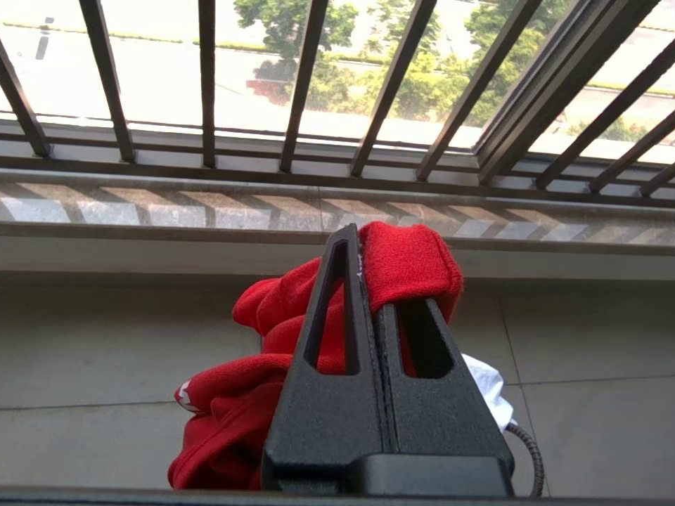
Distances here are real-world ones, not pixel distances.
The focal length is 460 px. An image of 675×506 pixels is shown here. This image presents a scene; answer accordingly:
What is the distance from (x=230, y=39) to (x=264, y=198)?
0.28 m

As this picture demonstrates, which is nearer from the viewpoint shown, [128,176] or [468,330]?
[128,176]

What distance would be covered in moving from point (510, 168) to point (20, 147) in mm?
874

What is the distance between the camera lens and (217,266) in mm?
895

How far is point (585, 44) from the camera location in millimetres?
660

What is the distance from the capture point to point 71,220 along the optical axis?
71.7 cm

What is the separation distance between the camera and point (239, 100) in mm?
728

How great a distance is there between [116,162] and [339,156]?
380 mm

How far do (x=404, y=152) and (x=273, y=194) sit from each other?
0.876 feet

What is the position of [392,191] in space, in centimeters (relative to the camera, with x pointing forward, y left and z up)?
(90.0, -10.7, 12.0)

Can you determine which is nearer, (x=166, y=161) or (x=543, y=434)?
(x=166, y=161)

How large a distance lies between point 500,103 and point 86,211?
0.75 metres

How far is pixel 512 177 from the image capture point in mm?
930

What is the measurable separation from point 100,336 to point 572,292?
1.17 metres

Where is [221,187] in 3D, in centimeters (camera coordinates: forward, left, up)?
(81.1, 20.8, 11.6)

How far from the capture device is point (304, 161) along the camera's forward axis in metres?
0.82

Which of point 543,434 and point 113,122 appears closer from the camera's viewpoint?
point 113,122

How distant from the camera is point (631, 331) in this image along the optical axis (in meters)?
1.24

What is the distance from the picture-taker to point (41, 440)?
2.632 feet

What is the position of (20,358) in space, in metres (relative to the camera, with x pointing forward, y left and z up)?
(0.853, 0.612, -0.203)

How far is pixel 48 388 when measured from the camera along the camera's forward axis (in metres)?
0.84
